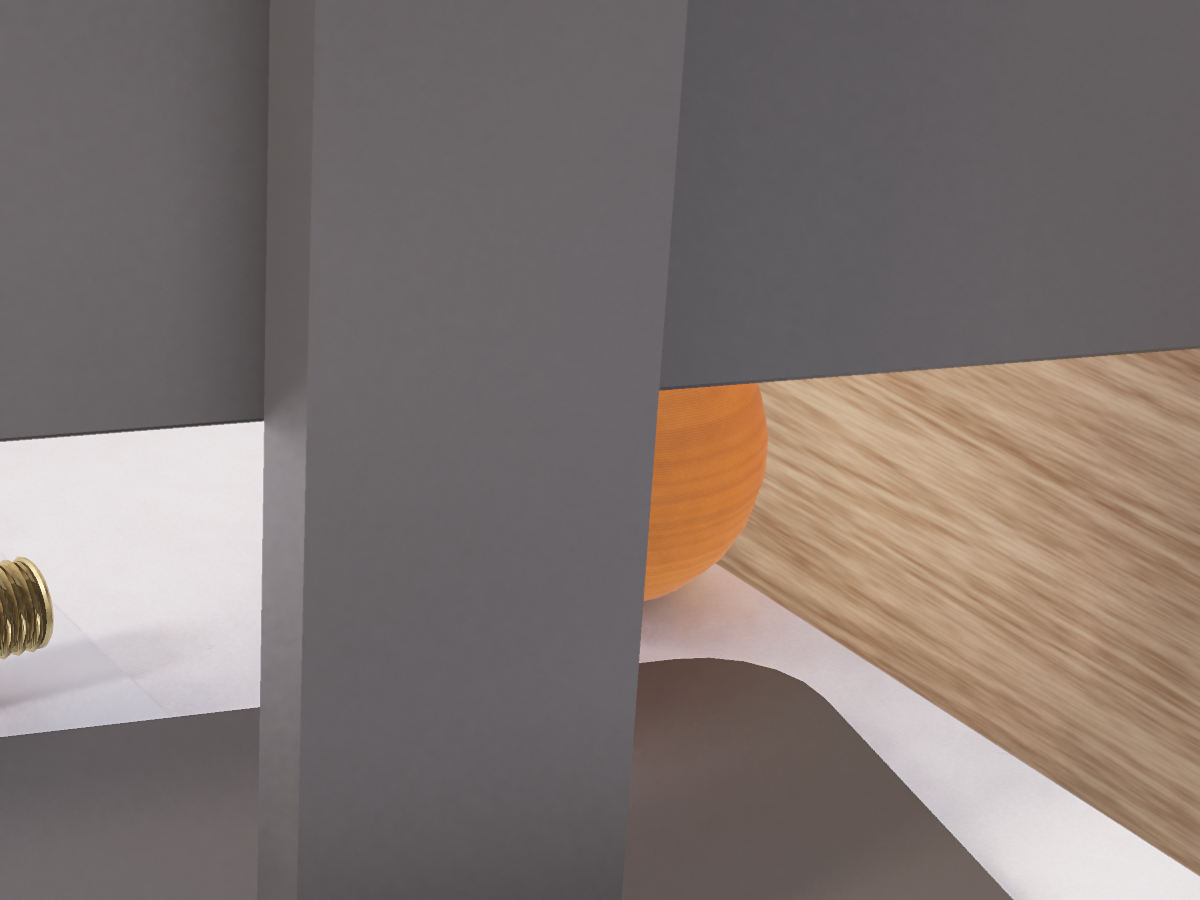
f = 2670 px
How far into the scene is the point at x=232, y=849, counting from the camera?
I'd say 48.2 cm.

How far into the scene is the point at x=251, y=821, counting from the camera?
I'd say 49.1 cm.

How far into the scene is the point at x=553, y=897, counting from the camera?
I'd say 43.4 cm.

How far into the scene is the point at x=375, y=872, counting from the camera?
I'd say 42.0 cm.

